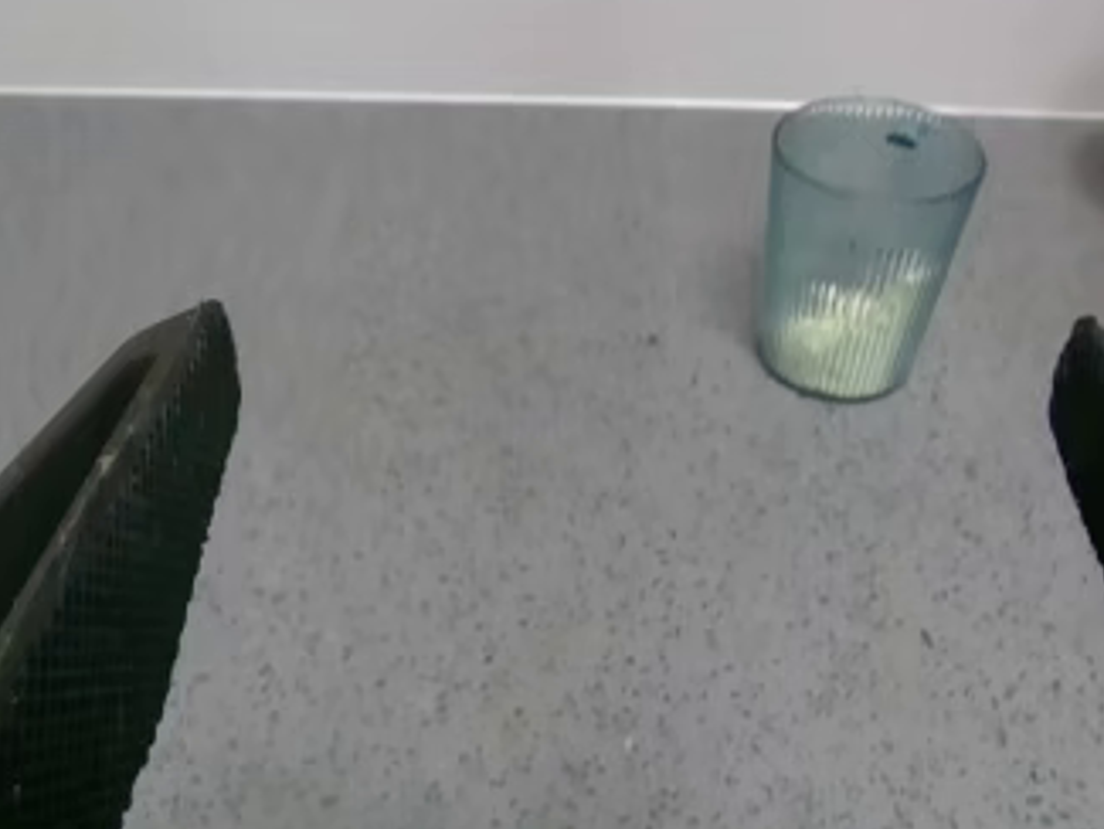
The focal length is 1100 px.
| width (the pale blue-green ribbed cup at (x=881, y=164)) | 74 mm. |
